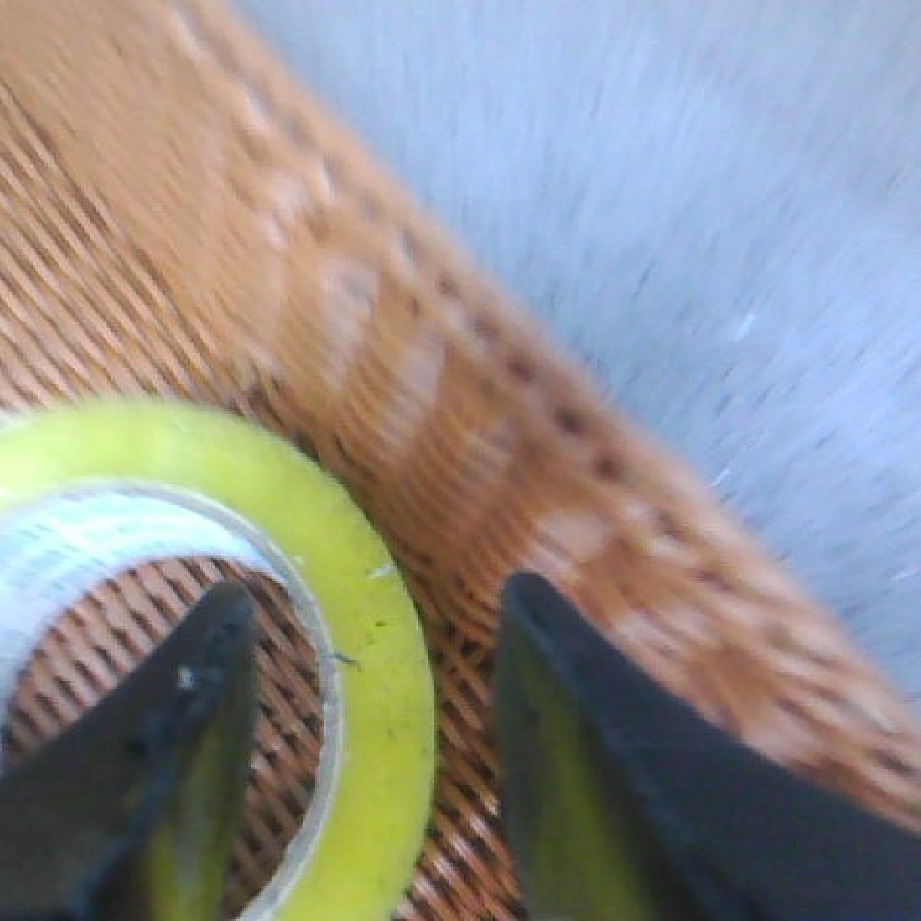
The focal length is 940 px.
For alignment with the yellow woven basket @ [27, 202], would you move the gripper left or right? Left
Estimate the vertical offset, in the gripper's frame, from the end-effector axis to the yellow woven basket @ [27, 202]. Up: 4.0 centimeters
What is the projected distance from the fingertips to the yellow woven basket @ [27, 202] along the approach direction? Around 14.4 centimeters
